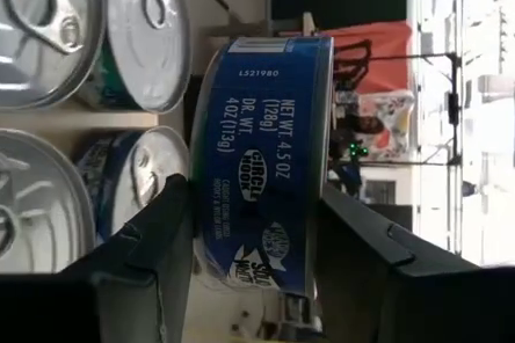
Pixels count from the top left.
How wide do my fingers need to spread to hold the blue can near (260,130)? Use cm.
3 centimeters.
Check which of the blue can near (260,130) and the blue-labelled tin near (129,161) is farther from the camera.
The blue-labelled tin.
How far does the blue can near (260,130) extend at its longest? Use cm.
7 centimeters.
